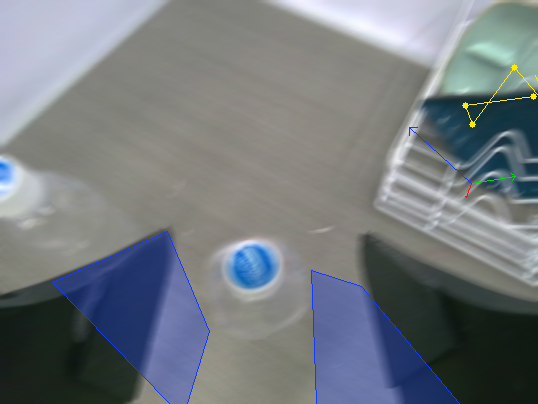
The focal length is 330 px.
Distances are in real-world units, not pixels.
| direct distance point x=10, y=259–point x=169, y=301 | 19.6 cm. |
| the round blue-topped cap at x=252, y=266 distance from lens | 17.4 cm. |
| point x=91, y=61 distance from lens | 51.0 cm. |
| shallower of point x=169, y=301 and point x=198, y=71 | Point x=169, y=301. |
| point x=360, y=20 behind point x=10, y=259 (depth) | 16.7 cm. |
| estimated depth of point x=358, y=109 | 47.1 cm. |
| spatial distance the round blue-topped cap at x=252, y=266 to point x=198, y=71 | 41.2 cm. |
